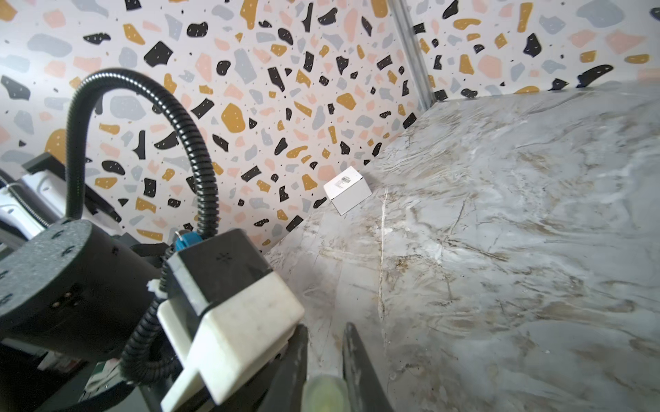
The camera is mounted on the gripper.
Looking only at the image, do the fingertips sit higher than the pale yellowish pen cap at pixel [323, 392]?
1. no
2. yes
2
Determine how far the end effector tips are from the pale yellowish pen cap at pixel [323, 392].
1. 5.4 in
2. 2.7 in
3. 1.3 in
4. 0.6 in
3
